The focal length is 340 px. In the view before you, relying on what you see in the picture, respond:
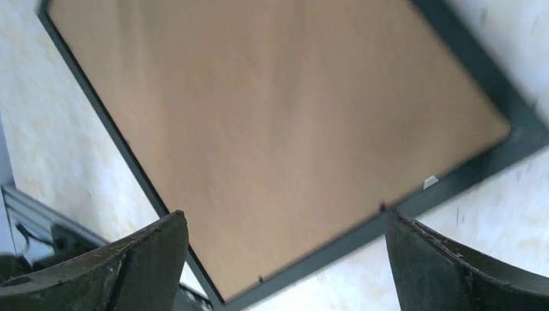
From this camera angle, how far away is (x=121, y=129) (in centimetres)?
40.6

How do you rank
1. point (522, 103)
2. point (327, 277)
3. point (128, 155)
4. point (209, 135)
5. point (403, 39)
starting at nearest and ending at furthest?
point (522, 103)
point (403, 39)
point (327, 277)
point (209, 135)
point (128, 155)

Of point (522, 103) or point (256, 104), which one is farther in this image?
point (256, 104)

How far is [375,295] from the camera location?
25.7 cm

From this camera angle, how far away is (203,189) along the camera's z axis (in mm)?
341

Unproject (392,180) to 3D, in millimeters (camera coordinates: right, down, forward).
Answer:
(83, 18, 230)

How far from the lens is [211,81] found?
30.3 centimetres

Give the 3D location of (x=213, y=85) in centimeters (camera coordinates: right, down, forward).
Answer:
(-5.3, -6.2, 30.2)

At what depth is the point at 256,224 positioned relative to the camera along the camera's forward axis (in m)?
0.309

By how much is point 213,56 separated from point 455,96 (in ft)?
0.646

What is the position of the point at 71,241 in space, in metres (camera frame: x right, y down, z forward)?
(-0.324, 0.138, 0.545)

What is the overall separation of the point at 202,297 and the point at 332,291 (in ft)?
0.595

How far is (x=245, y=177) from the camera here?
0.302m

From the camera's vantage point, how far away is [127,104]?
15.30 inches

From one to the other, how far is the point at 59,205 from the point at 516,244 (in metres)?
0.626

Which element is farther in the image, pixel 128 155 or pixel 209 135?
pixel 128 155

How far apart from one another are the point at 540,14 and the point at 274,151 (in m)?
0.192

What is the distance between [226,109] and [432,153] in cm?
17.4

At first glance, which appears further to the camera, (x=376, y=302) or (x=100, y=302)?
(x=376, y=302)

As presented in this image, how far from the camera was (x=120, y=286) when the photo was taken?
0.295ft

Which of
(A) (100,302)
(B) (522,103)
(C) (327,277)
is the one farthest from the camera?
(C) (327,277)

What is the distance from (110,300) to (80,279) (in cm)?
1.3

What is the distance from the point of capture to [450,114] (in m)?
0.200
